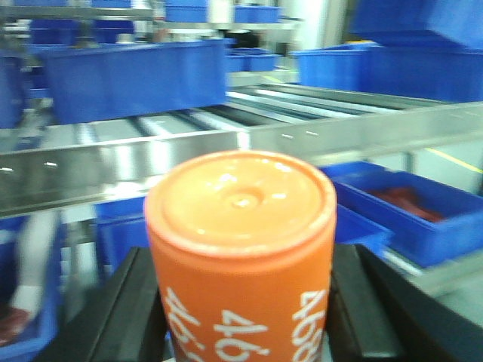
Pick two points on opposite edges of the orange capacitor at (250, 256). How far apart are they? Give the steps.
Real span ≈ 4.0 cm
Edge pixels: (152, 256), (332, 256)
Span in the image = 332 - 152 = 180 px
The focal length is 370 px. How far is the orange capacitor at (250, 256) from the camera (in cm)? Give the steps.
Depth = focal length · real span / span in the image = 370 · 4.0 / 180 = 8.2 cm
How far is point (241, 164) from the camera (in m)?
0.101
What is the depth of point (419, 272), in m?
1.460
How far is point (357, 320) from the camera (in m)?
0.081
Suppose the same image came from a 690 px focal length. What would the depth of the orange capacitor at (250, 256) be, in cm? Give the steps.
Depth = focal length · real span / span in the image = 690 · 4.0 / 180 = 15.3 cm
